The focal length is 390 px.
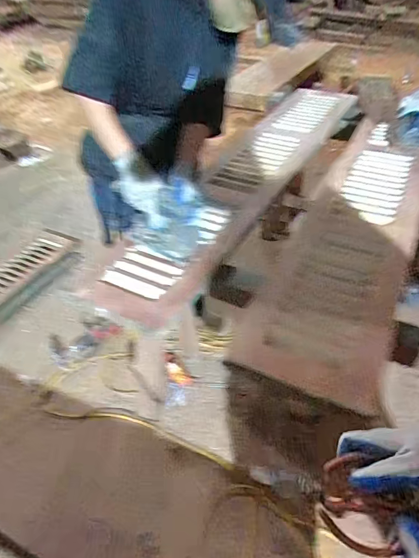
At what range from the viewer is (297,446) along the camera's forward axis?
139.4 cm

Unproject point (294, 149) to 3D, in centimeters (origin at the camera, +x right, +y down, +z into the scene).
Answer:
(31.4, -48.0, 144.4)

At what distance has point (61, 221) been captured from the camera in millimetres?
2176

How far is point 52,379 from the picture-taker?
1.538 meters

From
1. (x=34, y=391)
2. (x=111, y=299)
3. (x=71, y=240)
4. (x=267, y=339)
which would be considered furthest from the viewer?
(x=71, y=240)

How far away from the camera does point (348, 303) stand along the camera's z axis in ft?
2.794

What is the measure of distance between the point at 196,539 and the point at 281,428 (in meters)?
0.464

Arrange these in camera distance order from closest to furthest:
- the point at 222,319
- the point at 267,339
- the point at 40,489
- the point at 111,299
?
the point at 267,339
the point at 111,299
the point at 40,489
the point at 222,319

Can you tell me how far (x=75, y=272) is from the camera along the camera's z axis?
2.025 meters

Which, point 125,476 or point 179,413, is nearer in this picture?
point 125,476

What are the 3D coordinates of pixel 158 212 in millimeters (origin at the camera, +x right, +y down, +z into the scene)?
(-116, -153, 894)

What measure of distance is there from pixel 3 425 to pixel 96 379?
0.361m

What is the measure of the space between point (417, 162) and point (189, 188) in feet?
3.024

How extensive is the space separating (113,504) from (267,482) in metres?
0.501

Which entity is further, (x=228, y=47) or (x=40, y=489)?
(x=40, y=489)

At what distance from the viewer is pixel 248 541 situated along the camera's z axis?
116.1 cm

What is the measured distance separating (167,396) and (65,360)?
1.465 ft

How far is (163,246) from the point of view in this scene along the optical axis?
0.931 m

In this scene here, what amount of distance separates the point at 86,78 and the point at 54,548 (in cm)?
137.6

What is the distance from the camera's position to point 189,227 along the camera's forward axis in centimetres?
91.0

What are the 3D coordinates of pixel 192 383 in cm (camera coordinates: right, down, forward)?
(-6.8, 41.0, 152.3)

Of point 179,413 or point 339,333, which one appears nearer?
point 339,333

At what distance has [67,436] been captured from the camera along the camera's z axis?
140.3cm
